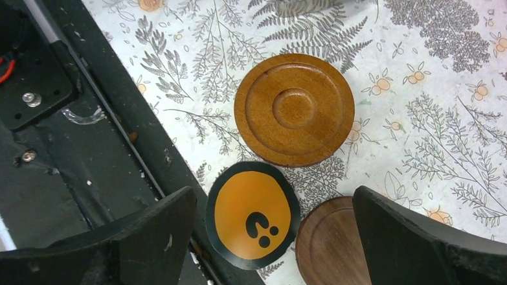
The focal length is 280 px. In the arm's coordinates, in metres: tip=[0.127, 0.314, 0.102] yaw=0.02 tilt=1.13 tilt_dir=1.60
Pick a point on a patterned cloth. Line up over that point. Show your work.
Patterned cloth: at (439, 59)
Where the gripper would land: (279, 207)
Error right in the image ≈ 0.161 m
Error up in the image ≈ 0.143 m
Image right, in the arm's axes = (cos(yaw), sin(yaw)) = (cos(0.02), sin(0.02)) = (1.000, 0.020)
Image up, in the arm's axes = (-sin(yaw), cos(yaw)) = (-0.020, 1.000)
Move = error right * image right + error up * image up = 0.161 * (1.000, 0.020) + 0.143 * (-0.020, 1.000) = (0.158, 0.146) m
Target = tip + move = (0.127, 0.314) + (0.158, 0.146) = (0.285, 0.460) m
Length of the move = sqrt(0.158^2 + 0.146^2) = 0.215 m
Lined up before the move (within 0.02 m)? 0.215 >= 0.02, so no
